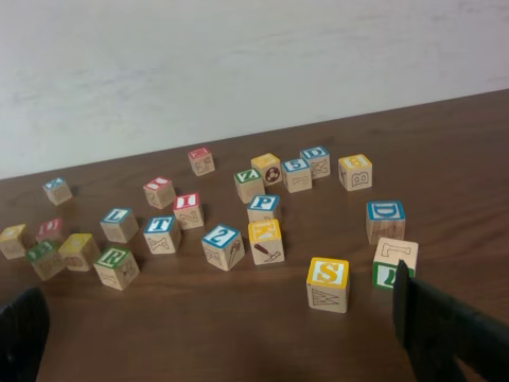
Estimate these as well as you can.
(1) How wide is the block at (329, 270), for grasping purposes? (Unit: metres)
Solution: 0.031 meters
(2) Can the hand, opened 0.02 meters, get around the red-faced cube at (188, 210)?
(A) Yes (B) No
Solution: B
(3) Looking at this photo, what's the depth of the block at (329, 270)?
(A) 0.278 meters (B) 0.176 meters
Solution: A
